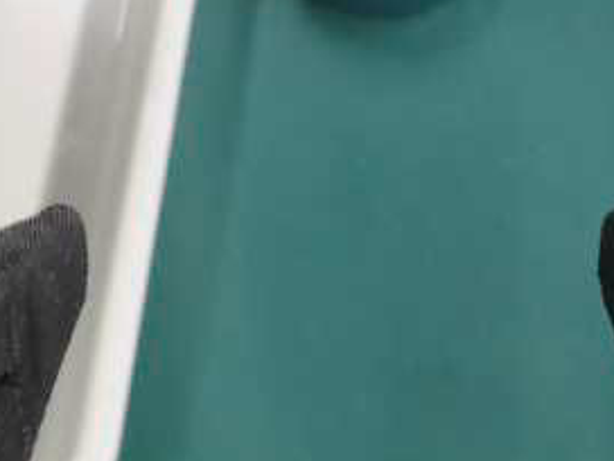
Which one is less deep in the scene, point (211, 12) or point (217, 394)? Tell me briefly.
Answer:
Depth-wise, of point (211, 12) and point (217, 394), the nearer is point (217, 394).
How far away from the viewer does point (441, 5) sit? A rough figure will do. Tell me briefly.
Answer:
Point (441, 5) lies at roughly 47 cm from the camera.
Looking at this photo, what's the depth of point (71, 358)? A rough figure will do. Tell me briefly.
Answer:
The distance from the camera to point (71, 358) is 42 cm.
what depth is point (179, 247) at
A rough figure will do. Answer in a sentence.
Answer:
Seen from the camera, point (179, 247) lies at a depth of 43 cm.
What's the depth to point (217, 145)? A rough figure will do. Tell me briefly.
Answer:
The photo places point (217, 145) at a depth of 45 cm.
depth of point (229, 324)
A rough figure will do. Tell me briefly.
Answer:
Along the camera's viewing axis, point (229, 324) is 42 cm out.
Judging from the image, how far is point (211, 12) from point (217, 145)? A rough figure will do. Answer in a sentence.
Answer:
The direct distance between point (211, 12) and point (217, 145) works out to 5 cm.
